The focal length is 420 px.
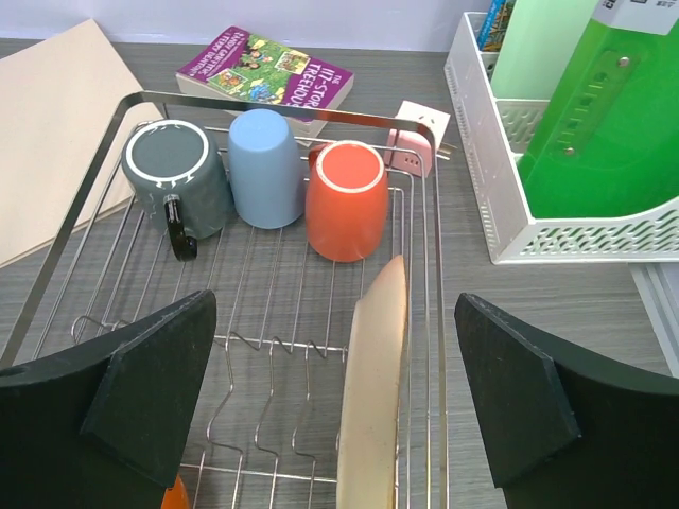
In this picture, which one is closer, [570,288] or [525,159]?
[525,159]

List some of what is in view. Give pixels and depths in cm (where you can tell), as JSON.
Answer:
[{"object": "cream speckled plate", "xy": [375, 403], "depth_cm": 19.8}, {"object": "pink note", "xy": [417, 136]}]

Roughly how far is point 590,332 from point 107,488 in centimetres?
47.0

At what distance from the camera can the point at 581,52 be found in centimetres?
33.8

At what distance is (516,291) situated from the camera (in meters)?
0.45

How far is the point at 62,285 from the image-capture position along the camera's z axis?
1.374ft

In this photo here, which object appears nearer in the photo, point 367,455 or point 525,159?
point 367,455

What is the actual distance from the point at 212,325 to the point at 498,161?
1.276ft

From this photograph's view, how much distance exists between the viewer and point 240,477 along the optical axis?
0.35 metres

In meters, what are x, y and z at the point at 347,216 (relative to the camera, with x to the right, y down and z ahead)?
(0.005, -0.032, 0.356)

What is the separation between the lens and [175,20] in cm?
58.5

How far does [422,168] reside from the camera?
1.596 ft

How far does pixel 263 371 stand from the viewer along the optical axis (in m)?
0.39

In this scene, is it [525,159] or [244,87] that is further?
[244,87]

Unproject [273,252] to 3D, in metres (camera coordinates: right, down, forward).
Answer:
(-0.074, -0.001, 0.453)

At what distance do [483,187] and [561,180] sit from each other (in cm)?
8.8

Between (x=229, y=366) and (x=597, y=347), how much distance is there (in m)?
0.37

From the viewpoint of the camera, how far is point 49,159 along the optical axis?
0.48 meters
